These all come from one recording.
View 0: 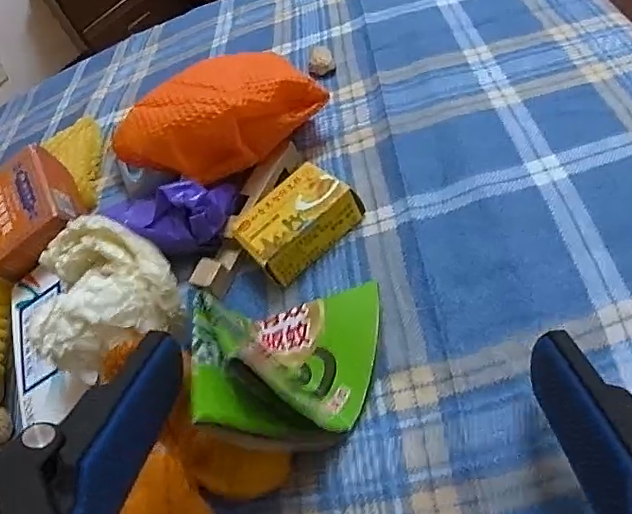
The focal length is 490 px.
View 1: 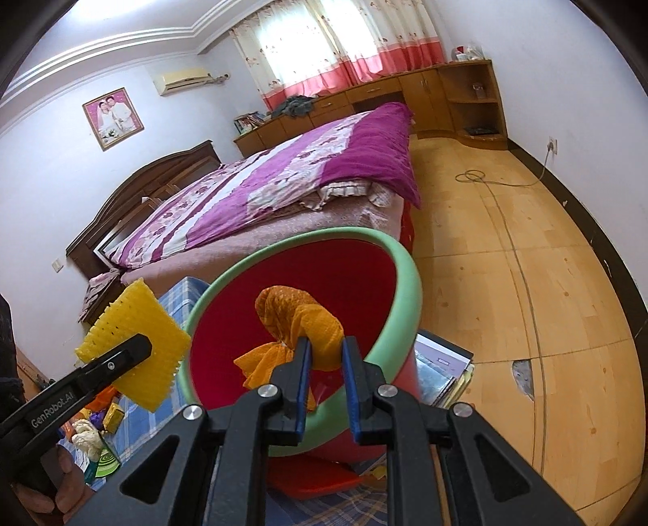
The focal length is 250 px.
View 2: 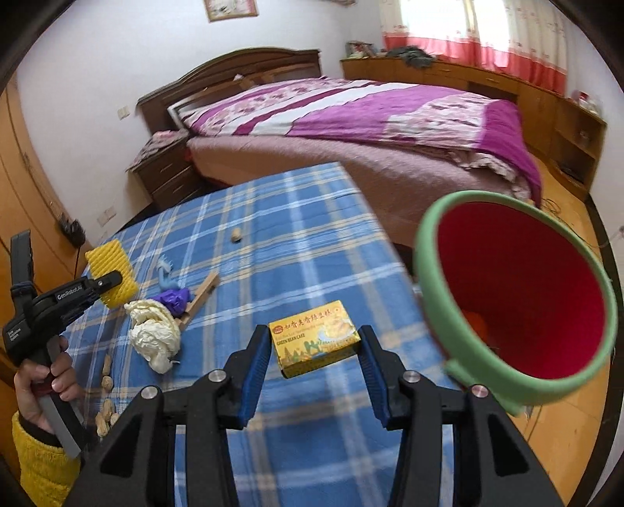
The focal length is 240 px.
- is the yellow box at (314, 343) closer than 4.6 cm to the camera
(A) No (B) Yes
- (A) No
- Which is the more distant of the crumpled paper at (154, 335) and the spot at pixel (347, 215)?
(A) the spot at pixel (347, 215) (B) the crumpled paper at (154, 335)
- (A) the spot at pixel (347, 215)
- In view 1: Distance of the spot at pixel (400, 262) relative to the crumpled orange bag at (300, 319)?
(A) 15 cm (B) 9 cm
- (B) 9 cm
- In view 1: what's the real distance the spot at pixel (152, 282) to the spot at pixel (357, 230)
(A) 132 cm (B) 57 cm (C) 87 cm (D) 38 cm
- (A) 132 cm
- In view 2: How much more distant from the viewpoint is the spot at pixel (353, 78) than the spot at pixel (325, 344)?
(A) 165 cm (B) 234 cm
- (B) 234 cm
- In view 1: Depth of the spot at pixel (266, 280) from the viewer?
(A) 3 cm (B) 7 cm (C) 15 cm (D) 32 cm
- (D) 32 cm
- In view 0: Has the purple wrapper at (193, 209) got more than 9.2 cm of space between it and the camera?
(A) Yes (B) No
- (A) Yes
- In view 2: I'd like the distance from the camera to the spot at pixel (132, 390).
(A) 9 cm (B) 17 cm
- (B) 17 cm
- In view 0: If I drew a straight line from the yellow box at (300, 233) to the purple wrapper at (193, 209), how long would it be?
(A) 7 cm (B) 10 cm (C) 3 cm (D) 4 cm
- (D) 4 cm
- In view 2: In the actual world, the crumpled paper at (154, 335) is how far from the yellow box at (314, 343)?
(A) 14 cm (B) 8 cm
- (A) 14 cm
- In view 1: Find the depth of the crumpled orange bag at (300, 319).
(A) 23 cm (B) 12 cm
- (B) 12 cm
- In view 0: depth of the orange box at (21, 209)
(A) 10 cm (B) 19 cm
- (B) 19 cm
